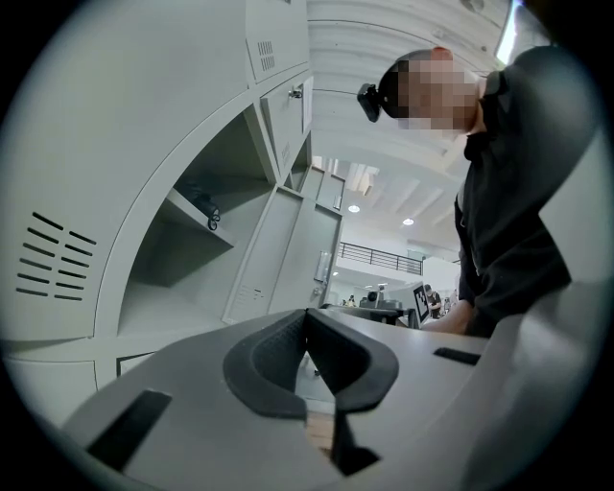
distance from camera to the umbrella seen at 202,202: 0.272 m
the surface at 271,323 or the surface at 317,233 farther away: The surface at 317,233
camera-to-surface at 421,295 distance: 0.188 m
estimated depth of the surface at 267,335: 0.069 m
